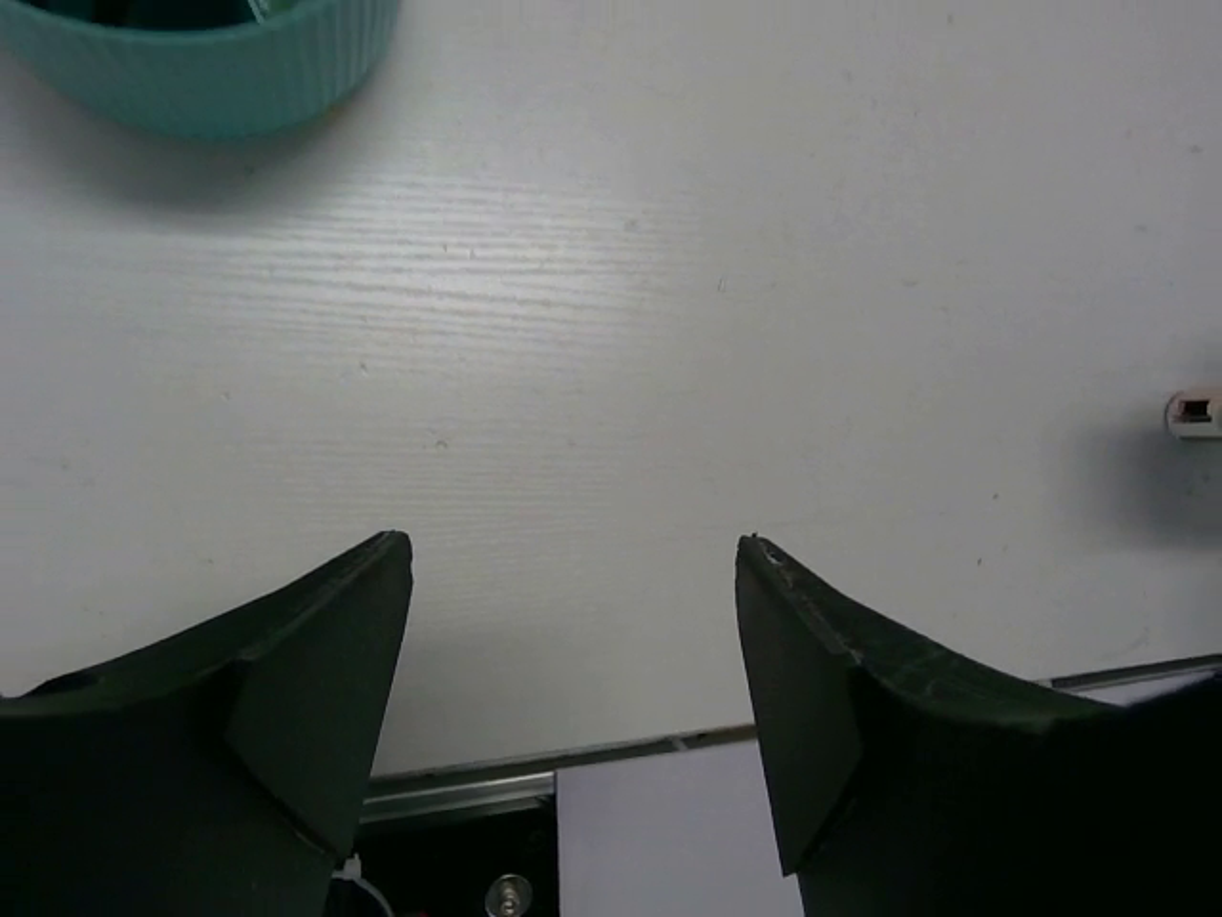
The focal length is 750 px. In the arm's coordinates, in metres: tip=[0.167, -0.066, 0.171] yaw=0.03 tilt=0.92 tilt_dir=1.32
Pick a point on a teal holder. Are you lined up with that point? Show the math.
Teal holder: pixel (252, 77)
Where the gripper would land, going straight down: (451, 501)
Offset right in the picture ≈ -0.066 m
Offset up in the picture ≈ 0.128 m
Picture right, in the arm's axes = (cos(yaw), sin(yaw)) = (cos(0.03), sin(0.03)) = (1.000, 0.030)
Picture up, in the arm's axes = (-sin(yaw), cos(yaw)) = (-0.030, 1.000)
Move = offset right * picture right + offset up * picture up = -0.066 * (1.000, 0.030) + 0.128 * (-0.030, 1.000) = (-0.070, 0.126) m
Target = tip + move = (0.167, -0.066) + (-0.070, 0.126) = (0.097, 0.060) m
Length of the move = sqrt((-0.070)^2 + 0.126^2) = 0.144 m
Lined up (within 0.02 m)? 0.144 >= 0.02, so no
